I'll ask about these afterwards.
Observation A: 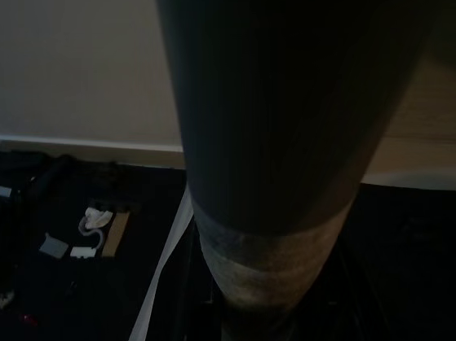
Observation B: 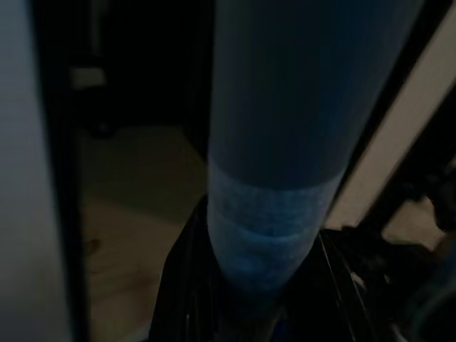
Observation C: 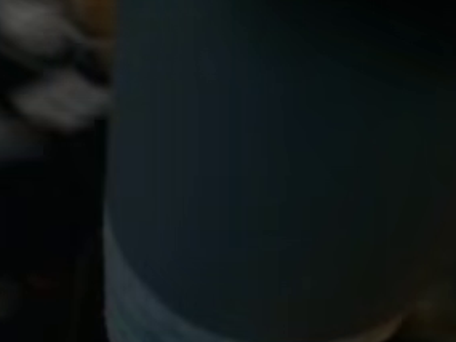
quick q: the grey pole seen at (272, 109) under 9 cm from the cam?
yes
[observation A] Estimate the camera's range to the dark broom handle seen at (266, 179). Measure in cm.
5.2
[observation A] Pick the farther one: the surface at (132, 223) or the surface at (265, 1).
surface at (132, 223)
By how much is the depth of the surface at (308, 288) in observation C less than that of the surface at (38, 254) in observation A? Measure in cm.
87.9
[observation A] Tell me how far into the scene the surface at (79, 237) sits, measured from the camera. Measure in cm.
92.0
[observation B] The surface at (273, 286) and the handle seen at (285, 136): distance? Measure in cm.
3.7
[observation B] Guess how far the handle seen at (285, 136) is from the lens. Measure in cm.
5.0
